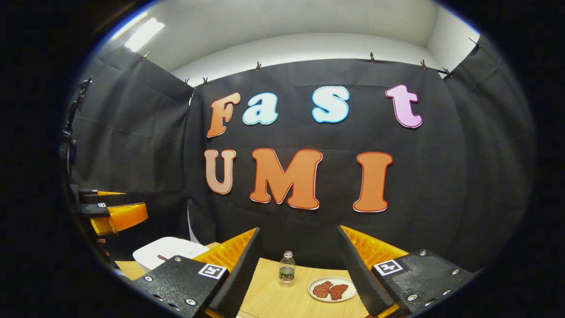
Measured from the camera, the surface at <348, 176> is 64 cm away.
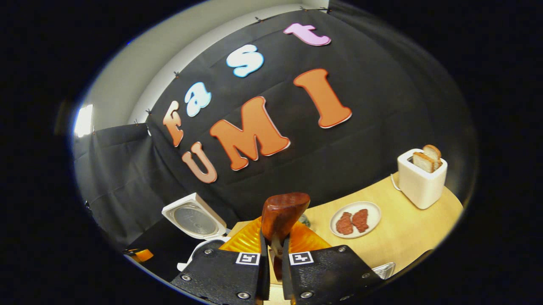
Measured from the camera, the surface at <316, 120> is 54 cm away.
